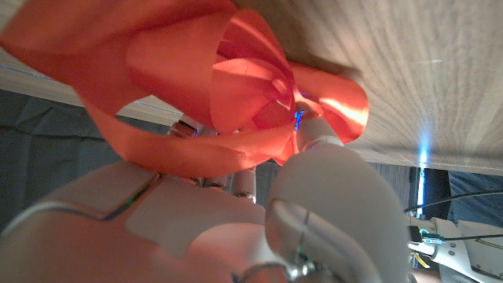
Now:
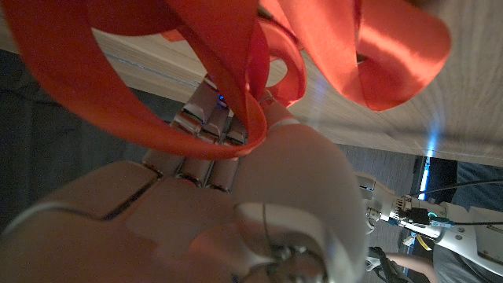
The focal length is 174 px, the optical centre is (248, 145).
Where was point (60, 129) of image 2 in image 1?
[58, 160]
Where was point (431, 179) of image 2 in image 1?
[427, 188]
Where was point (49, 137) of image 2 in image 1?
[46, 170]
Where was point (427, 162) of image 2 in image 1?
[421, 171]
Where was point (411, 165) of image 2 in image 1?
[406, 174]
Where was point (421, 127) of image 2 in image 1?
[401, 144]
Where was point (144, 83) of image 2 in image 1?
[141, 114]
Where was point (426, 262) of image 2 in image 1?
[432, 274]
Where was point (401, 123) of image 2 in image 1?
[381, 141]
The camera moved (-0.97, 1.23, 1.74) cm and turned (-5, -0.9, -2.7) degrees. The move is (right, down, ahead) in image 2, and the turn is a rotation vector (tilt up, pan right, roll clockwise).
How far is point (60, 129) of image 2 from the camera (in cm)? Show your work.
In image 1: (58, 160)
Lens distortion: small
Without the rotation = (58, 160) rotated by (5, 0.9, 2.7) degrees = (64, 136)
Disparity in y = 136 − 129 = 7 px, too small to triangulate
Depth ≈ 47.8 cm
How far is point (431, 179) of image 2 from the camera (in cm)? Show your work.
In image 1: (427, 188)
Lens distortion: small
Without the rotation = (427, 188) rotated by (5, 0.9, 2.7) degrees = (427, 181)
Disparity in x = 427 − 431 = -4 px, too small to triangulate
Depth ≈ 145.7 cm
